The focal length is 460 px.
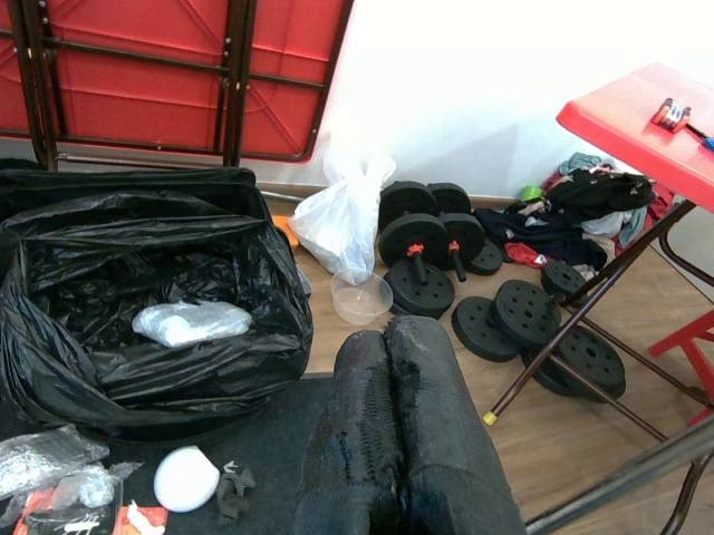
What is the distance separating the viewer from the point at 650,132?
0.628 m

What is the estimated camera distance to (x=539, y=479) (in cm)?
102.6

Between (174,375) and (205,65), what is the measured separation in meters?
0.698

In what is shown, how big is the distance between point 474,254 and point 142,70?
3.372 feet

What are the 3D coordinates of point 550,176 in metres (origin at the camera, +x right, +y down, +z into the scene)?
(0.752, -0.361, 1.802)

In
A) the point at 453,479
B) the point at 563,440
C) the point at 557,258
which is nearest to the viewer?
the point at 453,479

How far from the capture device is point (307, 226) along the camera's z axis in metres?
1.272

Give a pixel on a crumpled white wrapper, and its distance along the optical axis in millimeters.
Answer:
(190,322), 819 millimeters

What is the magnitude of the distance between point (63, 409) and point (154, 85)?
2.376ft

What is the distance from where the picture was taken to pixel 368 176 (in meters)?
1.234

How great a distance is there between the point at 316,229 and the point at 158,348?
0.605 m

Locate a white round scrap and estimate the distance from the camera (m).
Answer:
(185,476), 0.762 m

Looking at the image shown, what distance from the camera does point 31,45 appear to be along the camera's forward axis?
85.7 cm

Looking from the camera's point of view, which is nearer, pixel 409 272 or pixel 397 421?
pixel 397 421

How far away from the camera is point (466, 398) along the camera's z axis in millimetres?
75

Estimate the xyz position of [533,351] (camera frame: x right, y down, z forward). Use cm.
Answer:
(47.9, 23.5, 126.1)

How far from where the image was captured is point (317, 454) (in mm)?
69

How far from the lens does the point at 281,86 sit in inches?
44.29

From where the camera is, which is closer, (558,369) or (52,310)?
(52,310)

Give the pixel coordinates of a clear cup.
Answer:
(362, 294)
